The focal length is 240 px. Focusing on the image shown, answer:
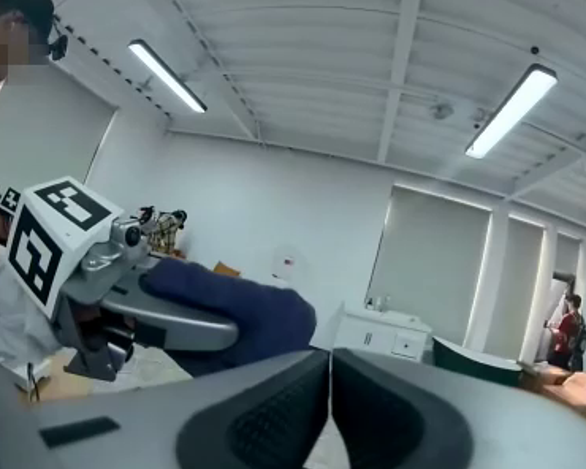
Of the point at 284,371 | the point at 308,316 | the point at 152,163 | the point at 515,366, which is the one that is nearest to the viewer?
the point at 284,371

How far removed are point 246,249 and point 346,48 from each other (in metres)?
2.582

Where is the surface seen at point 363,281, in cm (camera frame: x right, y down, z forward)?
(86.6, 58.6, 284.3)

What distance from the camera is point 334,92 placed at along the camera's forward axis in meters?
2.116

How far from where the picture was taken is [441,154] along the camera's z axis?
2453mm

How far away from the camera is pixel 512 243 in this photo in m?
2.461

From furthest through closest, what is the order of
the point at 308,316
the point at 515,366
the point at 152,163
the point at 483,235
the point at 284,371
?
the point at 152,163, the point at 483,235, the point at 515,366, the point at 308,316, the point at 284,371

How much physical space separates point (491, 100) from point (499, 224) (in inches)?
75.25

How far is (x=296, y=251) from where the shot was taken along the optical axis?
3.091 m

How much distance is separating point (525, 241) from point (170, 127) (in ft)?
19.602

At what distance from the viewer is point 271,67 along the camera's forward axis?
79.53 inches

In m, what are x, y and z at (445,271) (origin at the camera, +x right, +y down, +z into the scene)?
(1.955, 0.490, 2.673)

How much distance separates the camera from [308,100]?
7.846ft

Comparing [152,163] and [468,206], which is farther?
[152,163]

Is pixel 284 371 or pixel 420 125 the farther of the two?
pixel 420 125

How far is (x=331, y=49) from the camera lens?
159.3cm

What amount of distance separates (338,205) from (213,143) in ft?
7.436

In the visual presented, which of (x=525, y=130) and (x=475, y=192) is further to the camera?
(x=475, y=192)

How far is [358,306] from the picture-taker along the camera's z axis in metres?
2.755

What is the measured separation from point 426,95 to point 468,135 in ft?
2.558

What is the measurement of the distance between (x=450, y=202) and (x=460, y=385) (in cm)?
344.2

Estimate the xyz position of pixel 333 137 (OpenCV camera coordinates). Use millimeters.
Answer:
(511, -1295, 2997)

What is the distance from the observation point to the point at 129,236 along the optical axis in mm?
194
